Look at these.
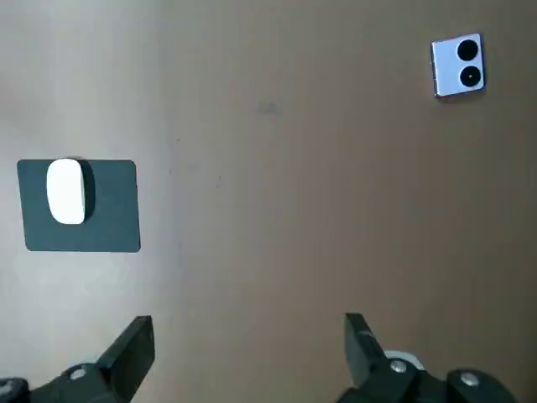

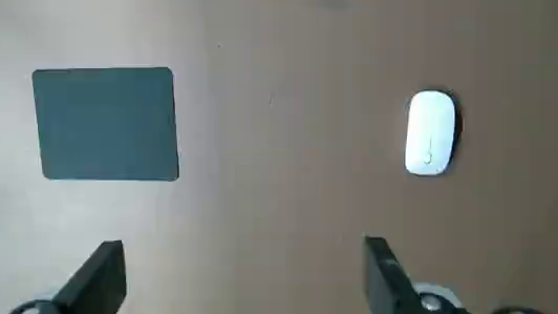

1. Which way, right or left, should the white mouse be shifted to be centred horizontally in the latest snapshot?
left
